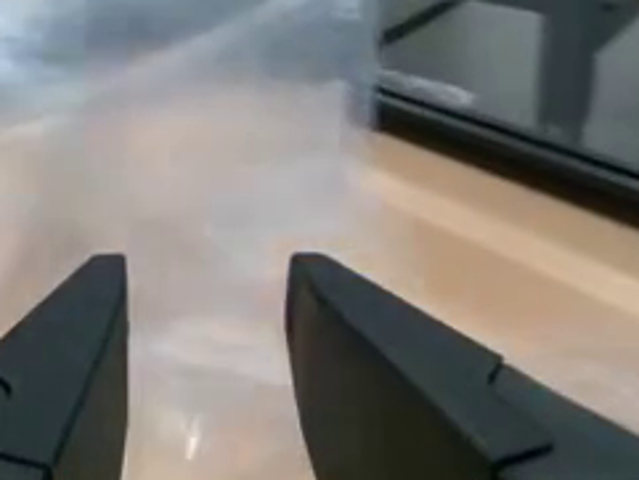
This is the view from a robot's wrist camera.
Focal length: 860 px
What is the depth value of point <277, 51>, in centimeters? around 33.1 centimeters
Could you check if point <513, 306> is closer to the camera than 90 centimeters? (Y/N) Y
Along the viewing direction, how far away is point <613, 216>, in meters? around 0.454 meters
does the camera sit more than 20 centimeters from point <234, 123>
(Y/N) Y
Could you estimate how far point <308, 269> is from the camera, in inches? around 4.1 inches
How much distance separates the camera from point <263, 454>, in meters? around 0.345 meters
